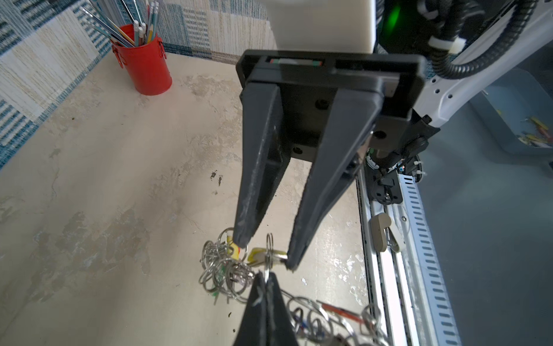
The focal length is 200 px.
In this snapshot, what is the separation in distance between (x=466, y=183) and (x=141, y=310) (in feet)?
2.279

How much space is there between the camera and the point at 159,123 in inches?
17.64

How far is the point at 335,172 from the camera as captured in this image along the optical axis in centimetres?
9.1

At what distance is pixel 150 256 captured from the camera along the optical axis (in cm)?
32.0

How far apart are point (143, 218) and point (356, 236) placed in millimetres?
395

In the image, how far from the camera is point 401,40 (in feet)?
0.539

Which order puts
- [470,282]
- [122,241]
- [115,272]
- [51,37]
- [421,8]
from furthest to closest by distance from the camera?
[51,37] > [470,282] > [122,241] > [115,272] > [421,8]

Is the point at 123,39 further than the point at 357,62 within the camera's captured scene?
Yes

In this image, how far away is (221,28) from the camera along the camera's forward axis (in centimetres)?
56.7

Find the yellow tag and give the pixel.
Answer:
[256,254]

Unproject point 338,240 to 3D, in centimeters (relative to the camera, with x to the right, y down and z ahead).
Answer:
(11.4, 11.8, 38.3)

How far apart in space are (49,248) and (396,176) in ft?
2.189

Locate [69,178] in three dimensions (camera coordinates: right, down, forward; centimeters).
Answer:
(-40.3, 0.9, 35.8)

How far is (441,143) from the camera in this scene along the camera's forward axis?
54.3cm

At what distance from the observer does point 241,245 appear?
10.2 cm

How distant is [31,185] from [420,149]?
28.35 inches

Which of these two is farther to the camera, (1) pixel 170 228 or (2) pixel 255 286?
(1) pixel 170 228

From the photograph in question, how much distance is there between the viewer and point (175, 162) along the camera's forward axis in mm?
407
